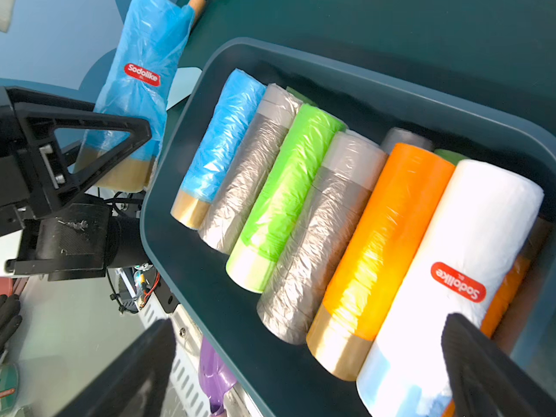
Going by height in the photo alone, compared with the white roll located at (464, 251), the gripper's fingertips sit lower.
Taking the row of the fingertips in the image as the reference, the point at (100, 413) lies below it.
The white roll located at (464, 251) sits 11.0 cm from the gripper's fingertips.
